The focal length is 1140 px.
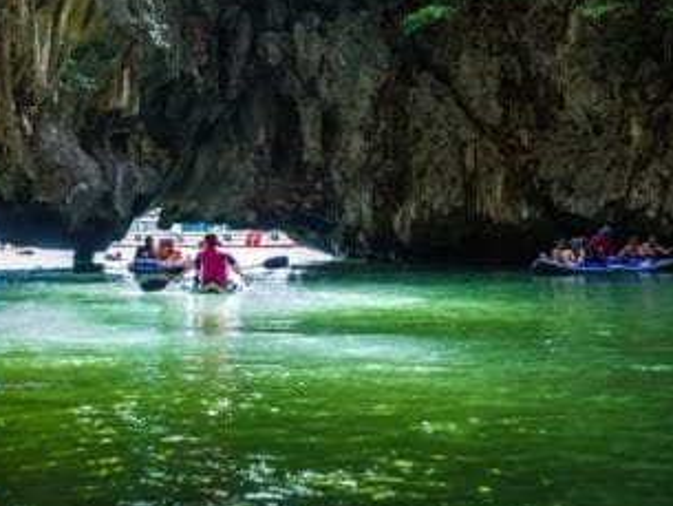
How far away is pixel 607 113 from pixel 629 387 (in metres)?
19.6

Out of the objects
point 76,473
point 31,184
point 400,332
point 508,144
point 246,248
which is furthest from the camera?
point 246,248

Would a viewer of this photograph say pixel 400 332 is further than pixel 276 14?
No

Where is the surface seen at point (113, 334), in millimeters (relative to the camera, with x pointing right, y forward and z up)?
(-2333, 11914, -850)

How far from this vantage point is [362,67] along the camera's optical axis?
2955 cm

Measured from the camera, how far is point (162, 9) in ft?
83.3

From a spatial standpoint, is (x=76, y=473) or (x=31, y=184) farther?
(x=31, y=184)

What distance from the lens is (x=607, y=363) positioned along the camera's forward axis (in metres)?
9.45

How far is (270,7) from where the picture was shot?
30.7 meters

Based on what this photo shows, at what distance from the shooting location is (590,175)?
2723cm

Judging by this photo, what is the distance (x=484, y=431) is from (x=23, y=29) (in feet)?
52.5

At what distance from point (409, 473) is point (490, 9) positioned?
23.5 metres

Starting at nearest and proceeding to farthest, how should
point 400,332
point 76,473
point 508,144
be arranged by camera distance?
point 76,473 → point 400,332 → point 508,144

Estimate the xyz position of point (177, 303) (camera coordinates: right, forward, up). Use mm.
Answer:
(-2331, 16723, -735)

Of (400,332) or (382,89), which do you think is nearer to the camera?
(400,332)

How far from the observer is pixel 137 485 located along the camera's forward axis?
4.87 meters

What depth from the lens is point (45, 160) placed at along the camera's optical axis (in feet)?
78.1

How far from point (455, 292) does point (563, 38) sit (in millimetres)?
9775

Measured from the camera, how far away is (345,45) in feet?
97.4

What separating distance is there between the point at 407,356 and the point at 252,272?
1724cm

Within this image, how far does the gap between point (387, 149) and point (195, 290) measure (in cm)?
1165

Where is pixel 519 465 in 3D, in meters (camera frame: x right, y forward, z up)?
(0.81, 5.39, -0.94)

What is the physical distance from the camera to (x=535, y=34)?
27170 millimetres
